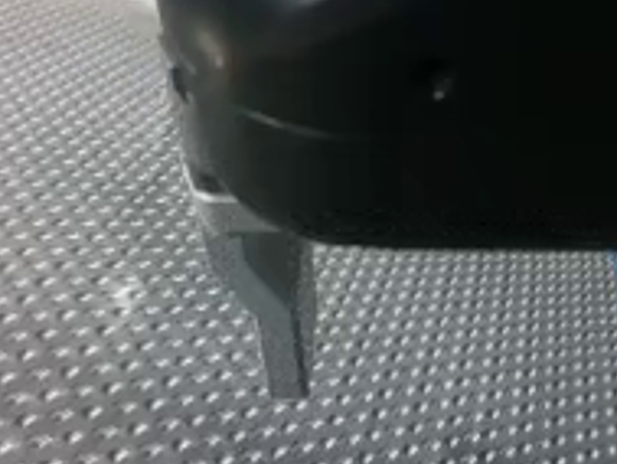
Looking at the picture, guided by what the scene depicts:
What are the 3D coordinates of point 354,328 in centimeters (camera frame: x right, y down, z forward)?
(2.6, 5.5, 56.8)

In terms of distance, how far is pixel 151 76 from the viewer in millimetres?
812

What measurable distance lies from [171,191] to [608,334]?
1.010 ft

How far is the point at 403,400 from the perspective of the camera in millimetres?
517

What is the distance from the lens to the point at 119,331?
49.6 centimetres

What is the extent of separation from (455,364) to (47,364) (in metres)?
0.228

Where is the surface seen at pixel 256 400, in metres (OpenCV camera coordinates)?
(-0.025, 0.081, 0.480)

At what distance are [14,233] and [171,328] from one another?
0.102 m

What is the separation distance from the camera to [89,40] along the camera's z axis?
0.838m

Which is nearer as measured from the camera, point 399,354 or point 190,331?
point 190,331

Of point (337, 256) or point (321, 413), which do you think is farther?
point (337, 256)

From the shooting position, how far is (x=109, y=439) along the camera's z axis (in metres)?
0.426

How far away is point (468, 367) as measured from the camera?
568mm

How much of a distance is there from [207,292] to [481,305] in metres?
0.192

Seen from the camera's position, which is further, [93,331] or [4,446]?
[93,331]

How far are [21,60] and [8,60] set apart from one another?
0.033 ft

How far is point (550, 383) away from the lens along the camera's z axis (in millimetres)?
578

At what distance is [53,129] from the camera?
0.673 m

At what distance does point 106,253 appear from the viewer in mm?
556

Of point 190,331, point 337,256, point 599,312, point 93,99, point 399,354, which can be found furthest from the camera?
point 93,99

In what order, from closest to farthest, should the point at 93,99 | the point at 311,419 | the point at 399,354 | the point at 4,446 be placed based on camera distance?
the point at 4,446
the point at 311,419
the point at 399,354
the point at 93,99

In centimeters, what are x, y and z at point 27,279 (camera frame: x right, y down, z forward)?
(-13.9, 2.4, 51.3)

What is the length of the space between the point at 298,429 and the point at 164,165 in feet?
0.874
